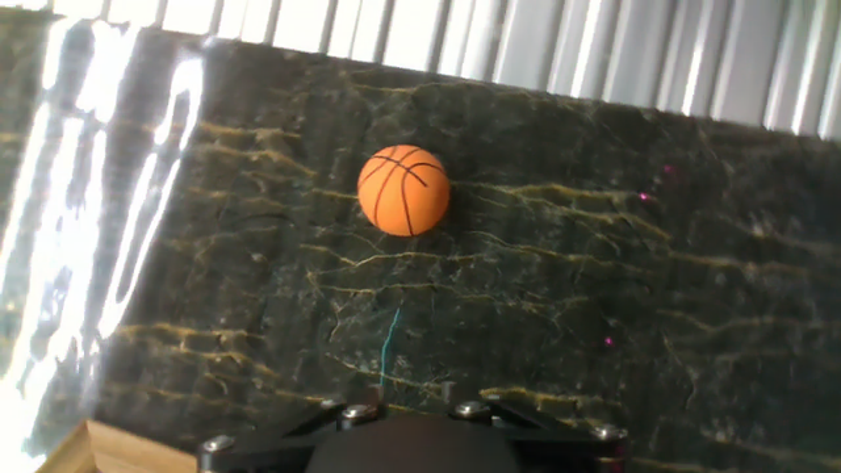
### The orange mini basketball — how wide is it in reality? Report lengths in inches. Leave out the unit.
2.3

